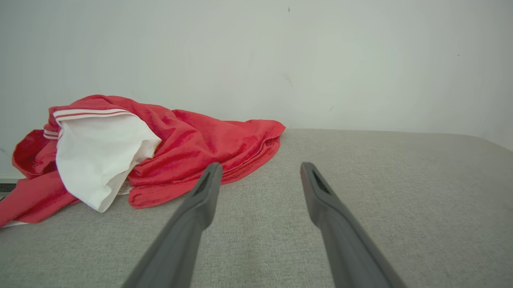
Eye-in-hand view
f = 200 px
- width (the white sleeve): 4 inches.
- the white sleeve camera range: 9 inches.
- the garment depth from viewpoint: 11 inches.
